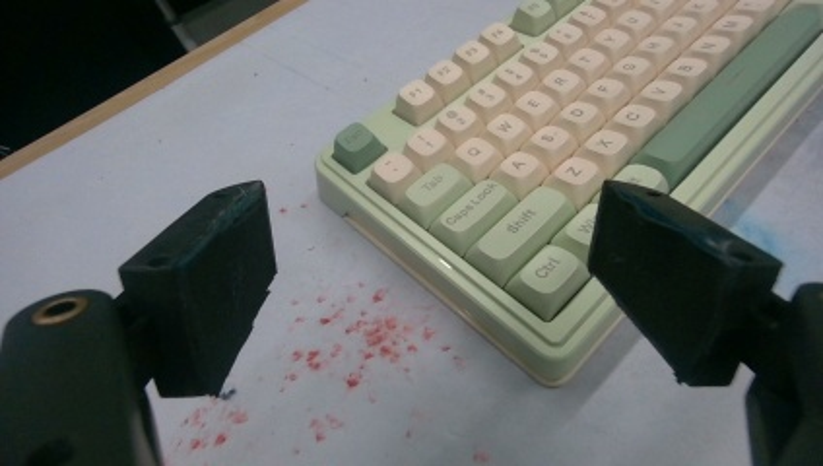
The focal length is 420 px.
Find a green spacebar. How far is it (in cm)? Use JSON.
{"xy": [684, 140], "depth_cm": 15.6}
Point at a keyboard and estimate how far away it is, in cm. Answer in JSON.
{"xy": [643, 92], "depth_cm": 17.4}
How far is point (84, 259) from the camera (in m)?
0.240
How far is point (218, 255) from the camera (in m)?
0.076
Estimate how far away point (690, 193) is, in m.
0.149
